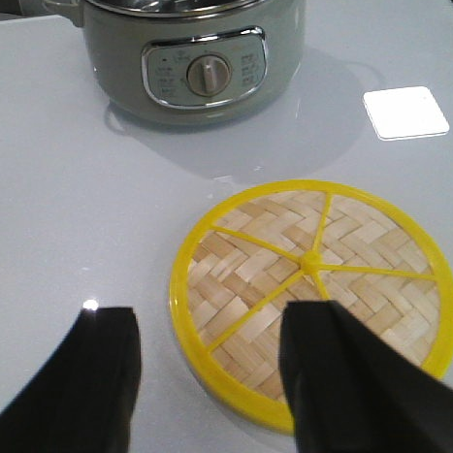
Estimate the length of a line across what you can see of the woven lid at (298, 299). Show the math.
True span ≈ 22.0 cm
Opposite edges: (180, 343), (437, 248)
Span in the image = √((437 - 180)² + (343 - 248)²) = 274 px
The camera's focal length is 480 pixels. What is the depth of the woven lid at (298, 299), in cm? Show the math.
Distance from the camera = focal length · true span / span in the image = 480 · 22.0 / 274 = 38.5 cm
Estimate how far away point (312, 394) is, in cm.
8.3
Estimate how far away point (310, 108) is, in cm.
54.4
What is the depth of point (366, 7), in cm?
67.0
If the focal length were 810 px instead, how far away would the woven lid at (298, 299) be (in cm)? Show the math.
Distance from the camera = focal length · true span / span in the image = 810 · 22.0 / 274 = 65.0 cm
